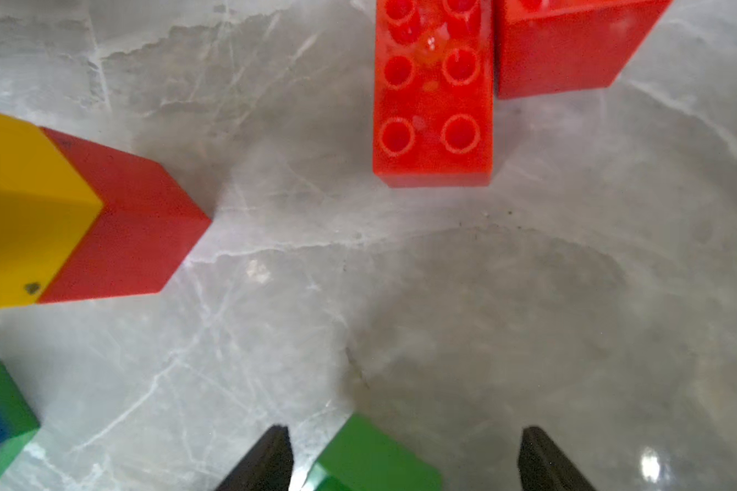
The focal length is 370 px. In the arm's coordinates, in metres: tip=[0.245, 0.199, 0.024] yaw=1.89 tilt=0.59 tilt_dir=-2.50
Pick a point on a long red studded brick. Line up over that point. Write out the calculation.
Long red studded brick: pixel (432, 56)
Spot straight below the gripper: (418, 421)
Gap right in the image ≈ 0.007 m
Gap up in the image ≈ 0.095 m
Image right, in the arm's axes = (cos(yaw), sin(yaw)) = (cos(1.89), sin(1.89)) = (-0.314, 0.949)
Image up, in the arm's axes = (-sin(yaw), cos(yaw)) = (-0.949, -0.314)
Move = gap right × image right + gap up × image up = 0.007 × (-0.314, 0.949) + 0.095 × (-0.949, -0.314) = (-0.092, -0.023) m
Goal = tip + move = (0.245, 0.199) + (-0.092, -0.023) = (0.153, 0.176) m
Distance to move = √((-0.092)² + (-0.023)²) = 0.095 m
Lined up to begin with (within 0.02 m)? 0.095 ≥ 0.02, so no
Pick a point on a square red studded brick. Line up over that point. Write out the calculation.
Square red studded brick: pixel (587, 5)
Spot straight below the gripper: (418, 421)
Gap right in the image ≈ 0.041 m
Gap up in the image ≈ 0.091 m
Image right, in the arm's axes = (cos(yaw), sin(yaw)) = (cos(1.89), sin(1.89)) = (-0.314, 0.949)
Image up, in the arm's axes = (-sin(yaw), cos(yaw)) = (-0.949, -0.314)
Move = gap right × image right + gap up × image up = 0.041 × (-0.314, 0.949) + 0.091 × (-0.949, -0.314) = (-0.099, 0.010) m
Goal = tip + move = (0.245, 0.199) + (-0.099, 0.010) = (0.146, 0.209) m
Distance to move = √((-0.099)² + 0.010²) = 0.100 m
Lined up to begin with (within 0.02 m)? 0.100 ≥ 0.02, so no
